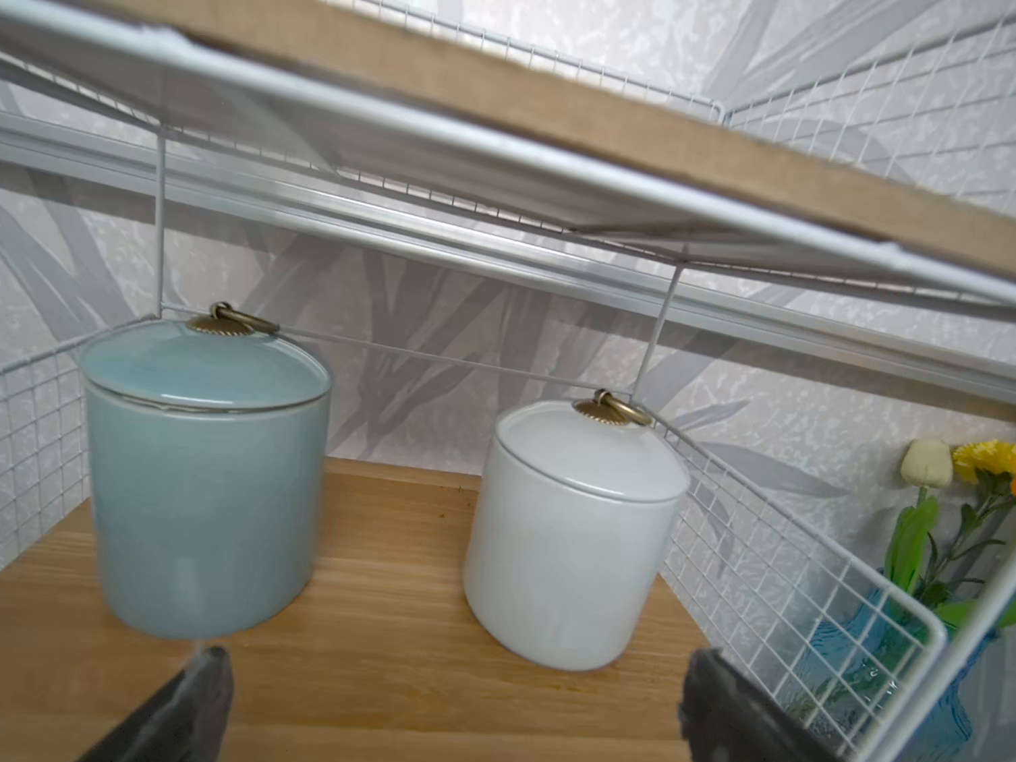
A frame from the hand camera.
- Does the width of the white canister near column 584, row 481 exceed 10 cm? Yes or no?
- no
